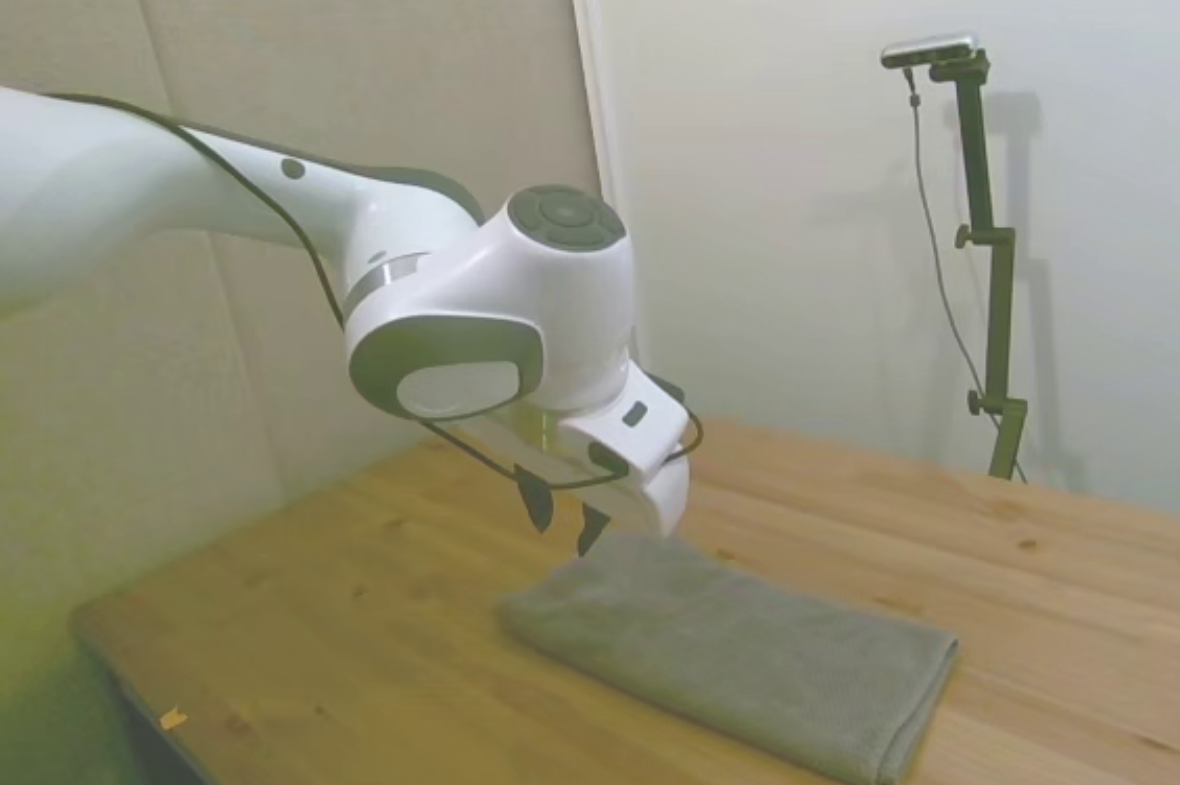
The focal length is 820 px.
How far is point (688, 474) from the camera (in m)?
0.598
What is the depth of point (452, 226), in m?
0.521
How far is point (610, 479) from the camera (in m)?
0.596
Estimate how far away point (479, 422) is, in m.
0.643
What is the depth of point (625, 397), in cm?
56.6
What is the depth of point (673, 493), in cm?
58.1
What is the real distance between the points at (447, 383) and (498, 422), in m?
0.168
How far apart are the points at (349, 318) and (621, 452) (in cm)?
19.1
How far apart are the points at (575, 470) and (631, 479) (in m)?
0.065
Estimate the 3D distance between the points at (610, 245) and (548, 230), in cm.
3.8
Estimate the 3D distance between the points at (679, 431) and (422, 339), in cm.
19.9
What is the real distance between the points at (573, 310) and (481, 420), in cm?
20.4
